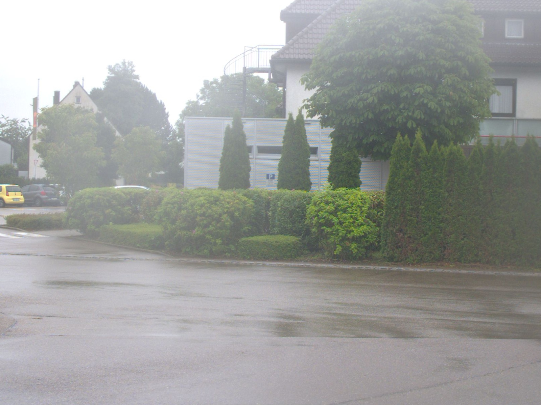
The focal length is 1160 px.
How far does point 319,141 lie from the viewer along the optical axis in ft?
140

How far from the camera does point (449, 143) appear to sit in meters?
31.7

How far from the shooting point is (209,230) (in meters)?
28.6

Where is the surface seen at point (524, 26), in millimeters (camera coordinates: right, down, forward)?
(10488, -7246, 47972)

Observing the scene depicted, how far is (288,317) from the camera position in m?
15.0

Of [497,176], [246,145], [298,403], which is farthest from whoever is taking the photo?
[246,145]

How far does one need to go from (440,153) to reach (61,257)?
955cm

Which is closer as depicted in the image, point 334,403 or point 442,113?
point 334,403

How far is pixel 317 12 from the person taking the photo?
51703 millimetres

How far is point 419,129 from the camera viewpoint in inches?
1211

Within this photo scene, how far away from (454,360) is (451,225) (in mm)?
15965

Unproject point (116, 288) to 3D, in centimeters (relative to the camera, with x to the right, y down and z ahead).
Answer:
(-256, 142, 1922)

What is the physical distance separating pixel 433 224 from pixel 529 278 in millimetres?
2477

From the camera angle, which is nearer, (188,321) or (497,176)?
(188,321)

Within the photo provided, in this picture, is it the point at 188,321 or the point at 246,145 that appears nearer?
the point at 188,321

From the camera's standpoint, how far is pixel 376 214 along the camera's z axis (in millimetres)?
27397

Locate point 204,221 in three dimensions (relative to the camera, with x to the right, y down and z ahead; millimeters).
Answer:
(-1667, 477, 29007)

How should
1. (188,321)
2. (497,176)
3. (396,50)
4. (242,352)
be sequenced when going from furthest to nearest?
(396,50) → (497,176) → (188,321) → (242,352)

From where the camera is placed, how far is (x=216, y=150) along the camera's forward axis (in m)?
42.8

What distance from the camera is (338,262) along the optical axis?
27.6 meters

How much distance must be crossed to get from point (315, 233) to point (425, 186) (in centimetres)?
372

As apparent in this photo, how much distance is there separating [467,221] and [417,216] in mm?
1133

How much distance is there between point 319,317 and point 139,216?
20285 mm
